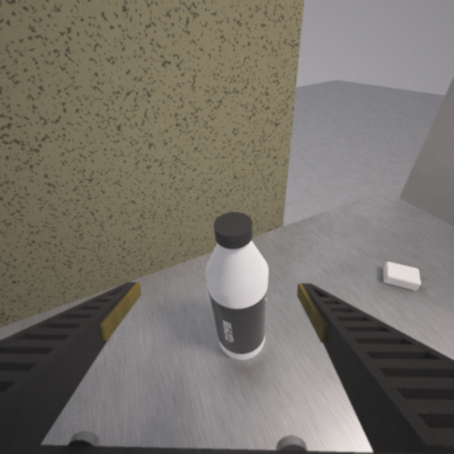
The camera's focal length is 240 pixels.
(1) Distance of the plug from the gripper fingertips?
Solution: 31.7 centimetres.
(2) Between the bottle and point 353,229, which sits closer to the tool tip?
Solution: The bottle.
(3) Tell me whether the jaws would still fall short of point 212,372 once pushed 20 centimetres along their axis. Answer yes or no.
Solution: No.
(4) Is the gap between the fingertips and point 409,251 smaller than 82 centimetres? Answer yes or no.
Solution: Yes.
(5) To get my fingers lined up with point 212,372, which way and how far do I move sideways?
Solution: Left: 1.5 centimetres.
